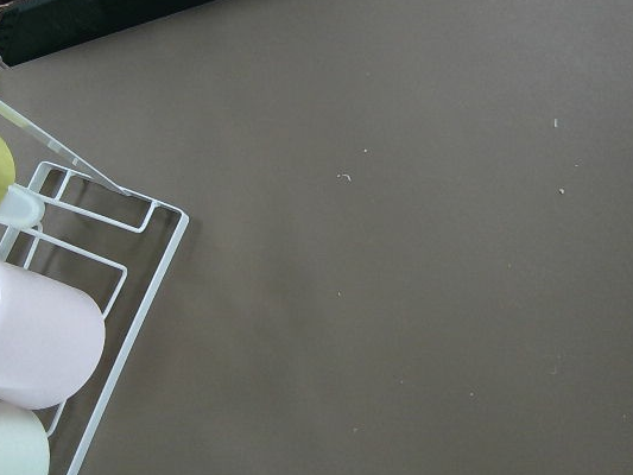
> Range to the cup rack @ x=151, y=304 in millimeters? A rough figure will do. Leave out the unit.
420
> Distance from the cup rack @ x=151, y=304 to the spot at x=126, y=456 in millimeters? A rough figure will do. Leave out the unit.
109
> I'm wondering how far the spot at x=93, y=432 is from the spot at x=139, y=127. Give it in millimeters. A rough figure will do. Leave out the unit.
241
